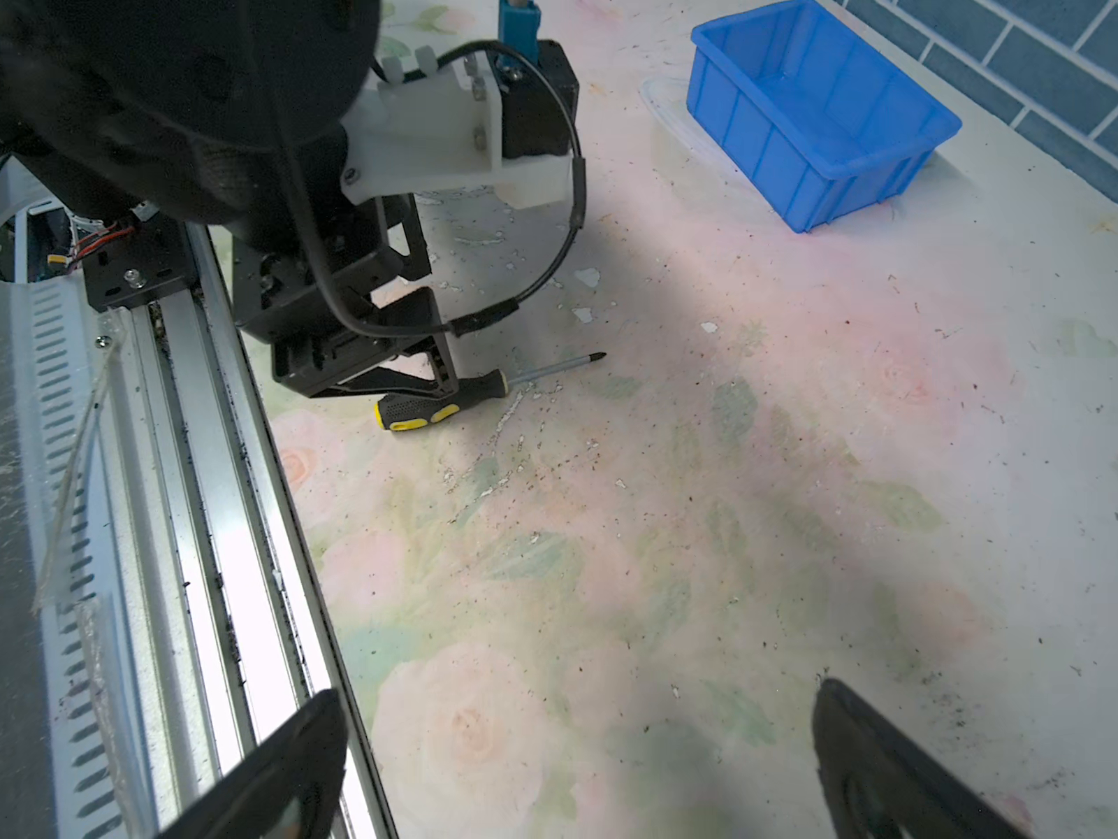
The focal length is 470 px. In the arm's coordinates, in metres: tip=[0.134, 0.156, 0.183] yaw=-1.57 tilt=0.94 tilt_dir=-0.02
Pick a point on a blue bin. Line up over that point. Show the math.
Blue bin: at (812, 166)
Going straight down, the gripper lands at: (555, 693)
Error right in the image ≈ 0.188 m
Error up in the image ≈ 0.321 m
Image right, in the arm's axes = (cos(yaw), sin(yaw)) = (cos(-1.57), sin(-1.57)) = (0.001, -1.000)
Image up, in the arm's axes = (-sin(yaw), cos(yaw)) = (1.000, 0.001)
Move = error right × image right + error up × image up = 0.188 × (0.001, -1.000) + 0.321 × (1.000, 0.001) = (0.321, -0.188) m
Target = tip + move = (0.134, 0.156) + (0.321, -0.188) = (0.455, -0.032) m
Length of the move = √(0.321² + (-0.188)²) = 0.372 m
Already lined up (within 0.02 m)? 0.372 ≥ 0.02, so no
